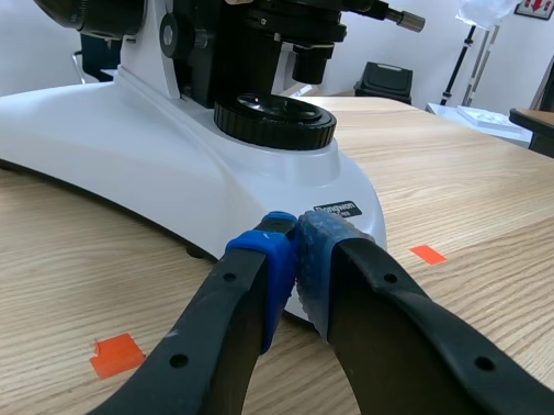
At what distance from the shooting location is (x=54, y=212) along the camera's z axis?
26.1cm

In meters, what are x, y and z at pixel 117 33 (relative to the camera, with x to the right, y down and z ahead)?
(-0.098, -0.107, 0.268)

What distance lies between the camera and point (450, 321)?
75 mm

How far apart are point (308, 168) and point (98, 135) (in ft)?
0.417

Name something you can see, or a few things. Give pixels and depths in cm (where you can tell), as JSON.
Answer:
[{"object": "ribbed ring", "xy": [273, 123]}, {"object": "diaphragm", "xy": [304, 56], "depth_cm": 23.0}]

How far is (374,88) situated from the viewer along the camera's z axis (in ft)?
7.020

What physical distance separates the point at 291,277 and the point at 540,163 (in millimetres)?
590

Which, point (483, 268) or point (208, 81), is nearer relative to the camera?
point (208, 81)

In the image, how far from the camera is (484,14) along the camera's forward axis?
7.199 feet

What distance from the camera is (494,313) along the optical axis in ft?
0.823

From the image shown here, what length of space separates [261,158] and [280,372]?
97 millimetres

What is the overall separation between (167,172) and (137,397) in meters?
0.177

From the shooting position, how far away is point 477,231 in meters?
0.352

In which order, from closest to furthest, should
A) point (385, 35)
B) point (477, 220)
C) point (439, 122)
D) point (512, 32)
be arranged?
point (477, 220), point (439, 122), point (385, 35), point (512, 32)

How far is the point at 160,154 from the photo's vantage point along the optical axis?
0.228 metres

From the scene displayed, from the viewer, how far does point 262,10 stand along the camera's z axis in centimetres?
19.8

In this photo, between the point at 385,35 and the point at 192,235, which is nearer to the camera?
the point at 192,235

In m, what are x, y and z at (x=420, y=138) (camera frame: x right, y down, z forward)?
(0.193, -0.092, 0.594)
